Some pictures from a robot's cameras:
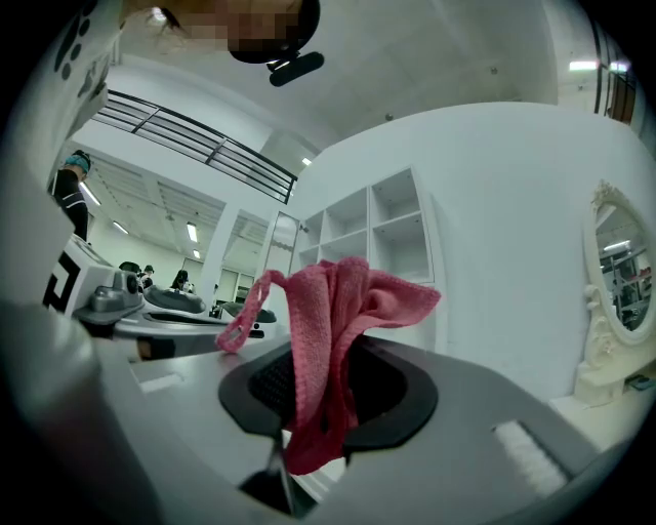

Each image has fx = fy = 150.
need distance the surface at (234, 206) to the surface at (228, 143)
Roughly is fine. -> ~1.5 meters
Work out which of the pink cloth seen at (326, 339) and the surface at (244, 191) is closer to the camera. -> the pink cloth seen at (326, 339)
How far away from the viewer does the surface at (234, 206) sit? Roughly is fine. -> ~2.0 meters
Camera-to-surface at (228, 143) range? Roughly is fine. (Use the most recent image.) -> ~2.2 meters
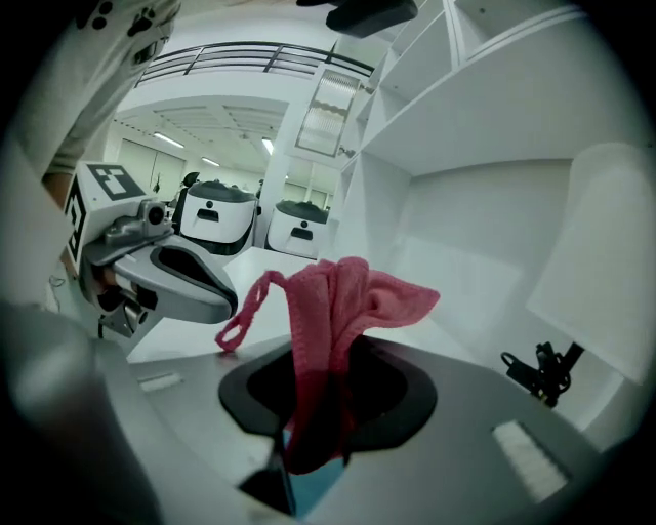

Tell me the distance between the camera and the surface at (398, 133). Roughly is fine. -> ~0.3 meters
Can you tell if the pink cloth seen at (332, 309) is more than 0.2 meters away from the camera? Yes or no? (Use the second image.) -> no
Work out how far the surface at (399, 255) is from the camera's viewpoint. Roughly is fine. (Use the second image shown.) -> ~0.6 meters
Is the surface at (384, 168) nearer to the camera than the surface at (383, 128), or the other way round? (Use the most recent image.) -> the surface at (383, 128)
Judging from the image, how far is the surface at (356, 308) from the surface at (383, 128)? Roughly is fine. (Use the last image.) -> ~0.4 meters
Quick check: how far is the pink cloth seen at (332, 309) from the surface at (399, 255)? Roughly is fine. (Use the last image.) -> ~0.5 meters
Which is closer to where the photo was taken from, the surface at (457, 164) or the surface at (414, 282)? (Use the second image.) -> the surface at (457, 164)
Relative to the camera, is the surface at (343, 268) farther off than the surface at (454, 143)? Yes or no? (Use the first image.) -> no
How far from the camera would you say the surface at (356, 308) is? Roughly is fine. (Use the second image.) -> ~0.1 meters
